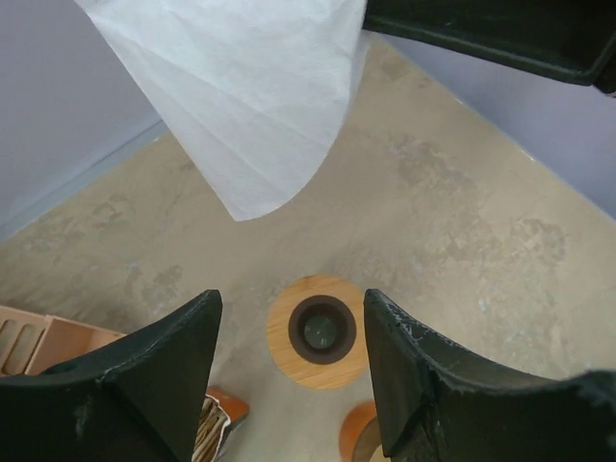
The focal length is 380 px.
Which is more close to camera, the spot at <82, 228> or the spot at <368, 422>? The spot at <368, 422>
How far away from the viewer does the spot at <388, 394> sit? 0.105 meters
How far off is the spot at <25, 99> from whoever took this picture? 0.421 meters
